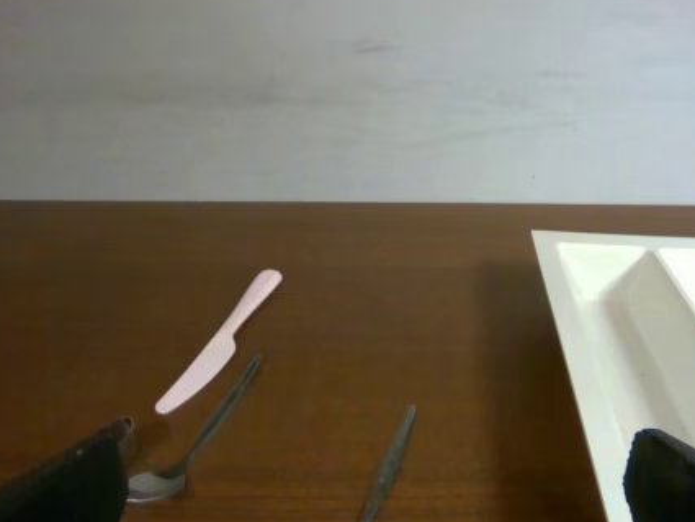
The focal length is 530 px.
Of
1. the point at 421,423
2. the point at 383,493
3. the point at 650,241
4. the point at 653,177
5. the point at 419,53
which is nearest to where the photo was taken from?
the point at 383,493

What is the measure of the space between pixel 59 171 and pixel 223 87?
0.743 ft

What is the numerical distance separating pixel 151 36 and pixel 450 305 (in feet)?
1.341

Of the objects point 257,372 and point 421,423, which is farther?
point 257,372

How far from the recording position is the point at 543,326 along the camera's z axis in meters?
0.398

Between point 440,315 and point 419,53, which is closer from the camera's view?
point 440,315

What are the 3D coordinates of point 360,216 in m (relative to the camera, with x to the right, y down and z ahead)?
(0.015, -0.048, 0.588)

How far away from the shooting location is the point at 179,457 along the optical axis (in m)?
0.308

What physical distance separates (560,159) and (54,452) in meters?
0.533

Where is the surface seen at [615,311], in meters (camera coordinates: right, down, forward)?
(0.216, 0.041, 0.412)

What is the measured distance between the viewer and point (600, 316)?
407 millimetres

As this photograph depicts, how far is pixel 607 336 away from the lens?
1.265 ft

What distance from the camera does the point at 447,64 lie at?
542 millimetres

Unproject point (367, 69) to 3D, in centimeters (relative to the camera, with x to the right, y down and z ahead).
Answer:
(2.1, -19.7, 55.2)

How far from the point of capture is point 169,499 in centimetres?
28.3

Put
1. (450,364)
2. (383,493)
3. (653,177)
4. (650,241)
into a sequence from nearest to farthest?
(383,493), (450,364), (650,241), (653,177)

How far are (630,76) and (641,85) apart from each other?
0.055 feet

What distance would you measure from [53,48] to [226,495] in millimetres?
512

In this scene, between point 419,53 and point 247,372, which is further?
point 419,53

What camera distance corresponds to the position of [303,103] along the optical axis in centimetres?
57.4

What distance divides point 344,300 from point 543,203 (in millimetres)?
294

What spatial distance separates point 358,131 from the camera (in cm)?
58.3

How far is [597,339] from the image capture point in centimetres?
38.2
